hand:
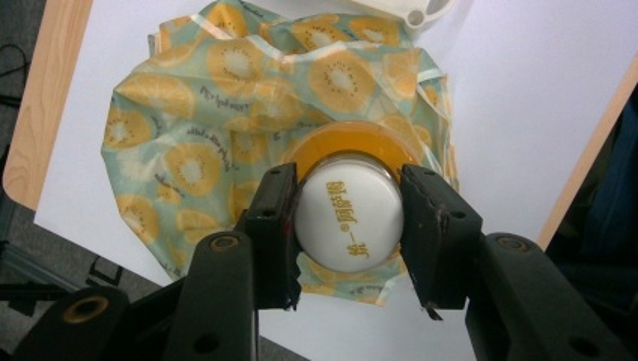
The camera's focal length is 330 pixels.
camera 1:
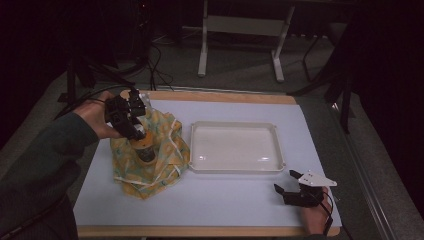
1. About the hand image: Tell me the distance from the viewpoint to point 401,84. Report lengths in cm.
approximately 23.5 cm
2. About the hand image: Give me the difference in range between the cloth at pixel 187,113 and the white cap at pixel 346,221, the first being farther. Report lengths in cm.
approximately 14.8 cm
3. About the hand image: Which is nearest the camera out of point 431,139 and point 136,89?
point 136,89
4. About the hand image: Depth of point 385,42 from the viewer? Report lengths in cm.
approximately 28.1 cm
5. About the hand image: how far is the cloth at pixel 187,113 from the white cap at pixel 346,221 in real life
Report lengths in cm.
approximately 19.3 cm
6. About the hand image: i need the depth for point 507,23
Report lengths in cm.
approximately 28.5 cm
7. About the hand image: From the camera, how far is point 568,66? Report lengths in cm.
approximately 28.1 cm
